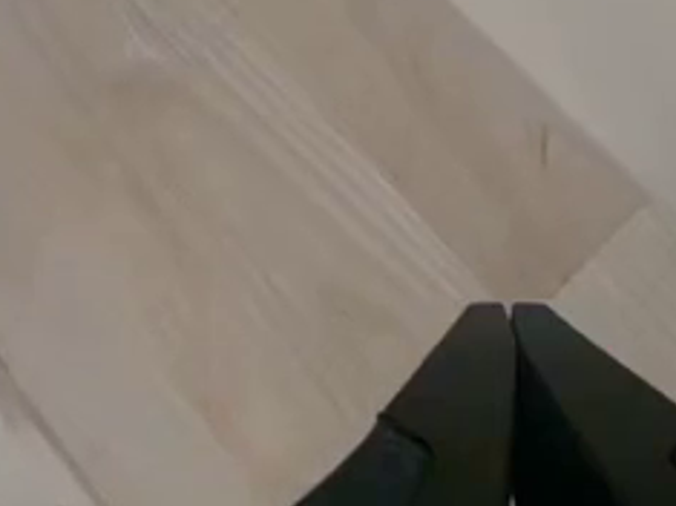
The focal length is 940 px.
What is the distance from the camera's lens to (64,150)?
12.16 inches

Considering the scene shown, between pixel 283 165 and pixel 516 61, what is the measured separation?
0.248 feet

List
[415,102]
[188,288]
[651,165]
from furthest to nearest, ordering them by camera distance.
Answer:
[188,288] > [415,102] > [651,165]

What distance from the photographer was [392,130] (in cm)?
25.7

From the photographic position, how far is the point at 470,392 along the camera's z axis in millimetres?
78

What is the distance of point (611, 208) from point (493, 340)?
153mm

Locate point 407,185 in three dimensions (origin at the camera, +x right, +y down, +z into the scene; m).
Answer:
(0.020, -0.019, 0.257)

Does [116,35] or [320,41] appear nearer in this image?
[320,41]

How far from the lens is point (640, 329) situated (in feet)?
0.758

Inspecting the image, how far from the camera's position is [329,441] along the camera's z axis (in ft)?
0.893

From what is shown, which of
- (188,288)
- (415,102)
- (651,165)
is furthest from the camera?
(188,288)

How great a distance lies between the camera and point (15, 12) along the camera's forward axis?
1.033 ft

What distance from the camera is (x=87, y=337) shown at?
309 millimetres

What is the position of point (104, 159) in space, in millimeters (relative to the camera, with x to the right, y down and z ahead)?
(-74, -30, 302)

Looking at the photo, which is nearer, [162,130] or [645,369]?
[645,369]

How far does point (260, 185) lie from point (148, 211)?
0.041 metres

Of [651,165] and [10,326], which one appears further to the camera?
[10,326]

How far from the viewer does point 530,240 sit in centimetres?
24.2

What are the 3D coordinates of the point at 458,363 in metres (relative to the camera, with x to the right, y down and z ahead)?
(0.011, 0.010, 0.085)

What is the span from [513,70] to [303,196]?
0.072 meters

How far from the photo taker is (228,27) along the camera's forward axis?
0.279 meters

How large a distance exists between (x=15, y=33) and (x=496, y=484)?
0.292 metres

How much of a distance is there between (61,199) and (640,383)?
25.9cm
